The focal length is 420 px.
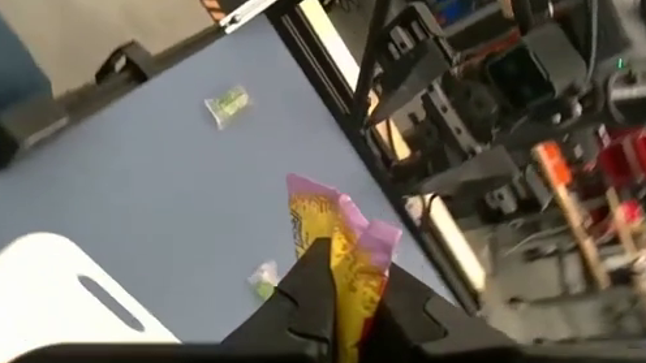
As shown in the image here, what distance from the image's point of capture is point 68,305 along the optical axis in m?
0.288

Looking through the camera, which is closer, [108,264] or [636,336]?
[108,264]

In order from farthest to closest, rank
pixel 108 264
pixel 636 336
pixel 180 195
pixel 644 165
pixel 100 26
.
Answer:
1. pixel 644 165
2. pixel 636 336
3. pixel 100 26
4. pixel 180 195
5. pixel 108 264

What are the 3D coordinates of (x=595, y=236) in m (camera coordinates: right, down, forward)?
(2.248, 0.451, 3.589)

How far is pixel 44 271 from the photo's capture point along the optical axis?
0.897 ft

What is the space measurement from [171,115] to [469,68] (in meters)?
0.286

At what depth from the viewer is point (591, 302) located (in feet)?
11.316

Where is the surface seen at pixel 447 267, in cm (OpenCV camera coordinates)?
(23.5, 16.3, 81.6)

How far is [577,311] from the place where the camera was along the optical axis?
3751 millimetres

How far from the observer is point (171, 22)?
1.608m

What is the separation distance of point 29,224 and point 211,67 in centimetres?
27.2

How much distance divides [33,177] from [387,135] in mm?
593

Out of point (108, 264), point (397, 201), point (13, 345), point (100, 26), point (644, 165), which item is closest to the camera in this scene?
point (13, 345)

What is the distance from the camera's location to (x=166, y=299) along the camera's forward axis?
1.185ft

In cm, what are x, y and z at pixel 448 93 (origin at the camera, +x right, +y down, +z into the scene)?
(9.6, -6.8, 32.9)

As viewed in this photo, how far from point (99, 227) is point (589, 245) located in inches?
146.59

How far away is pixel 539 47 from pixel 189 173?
0.321 meters

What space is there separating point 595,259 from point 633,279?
288mm

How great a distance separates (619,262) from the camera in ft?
11.395

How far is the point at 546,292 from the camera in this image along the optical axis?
148.35 inches

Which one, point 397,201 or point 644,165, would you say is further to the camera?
point 644,165

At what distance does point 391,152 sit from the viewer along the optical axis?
2.505 feet

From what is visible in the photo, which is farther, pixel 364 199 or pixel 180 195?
pixel 364 199
